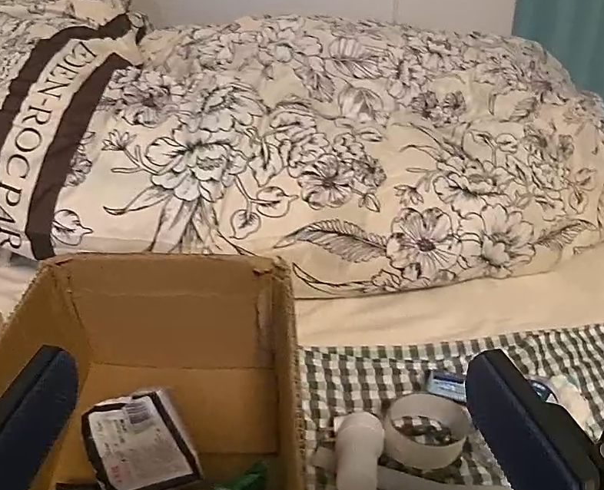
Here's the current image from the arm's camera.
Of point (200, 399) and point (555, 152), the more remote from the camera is point (555, 152).
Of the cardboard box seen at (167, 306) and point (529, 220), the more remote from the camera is point (529, 220).
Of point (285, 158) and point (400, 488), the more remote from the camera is point (285, 158).
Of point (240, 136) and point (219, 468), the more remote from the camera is point (240, 136).
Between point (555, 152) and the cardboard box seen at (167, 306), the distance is 0.601 m.
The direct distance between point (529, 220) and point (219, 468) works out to 0.498 m.
